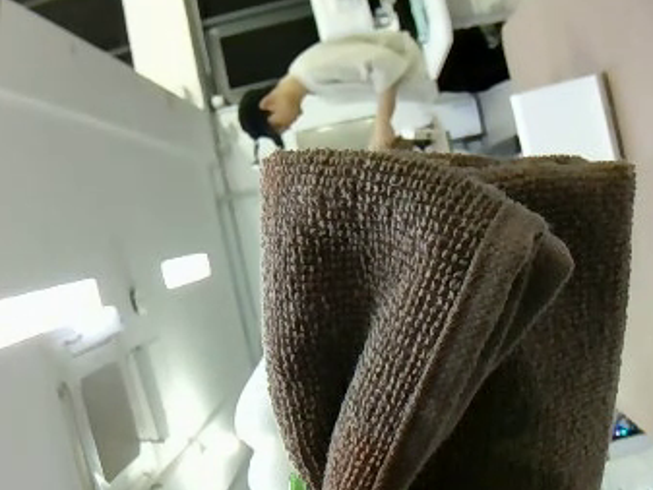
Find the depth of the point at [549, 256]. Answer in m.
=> Somewhere near 0.125 m.
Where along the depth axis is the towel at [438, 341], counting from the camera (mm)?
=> Close to 116 mm.
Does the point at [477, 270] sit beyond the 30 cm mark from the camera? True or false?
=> false
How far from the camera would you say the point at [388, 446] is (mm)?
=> Somewhere near 116 mm.
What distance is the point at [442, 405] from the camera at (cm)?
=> Approximately 11.8 cm.
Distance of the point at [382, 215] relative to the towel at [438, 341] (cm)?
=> Somewhere around 2.6 cm.
